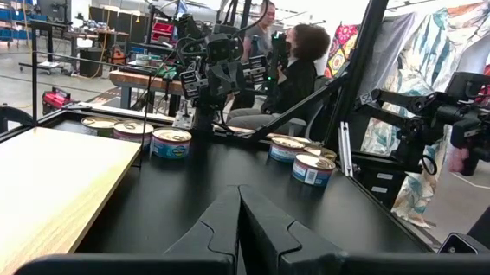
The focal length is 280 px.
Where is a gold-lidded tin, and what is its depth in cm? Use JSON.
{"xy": [98, 124], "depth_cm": 62.1}
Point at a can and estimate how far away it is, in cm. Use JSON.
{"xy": [313, 166], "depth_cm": 58.0}
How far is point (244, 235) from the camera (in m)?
0.090
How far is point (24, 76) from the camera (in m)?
4.472
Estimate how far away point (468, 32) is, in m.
2.106
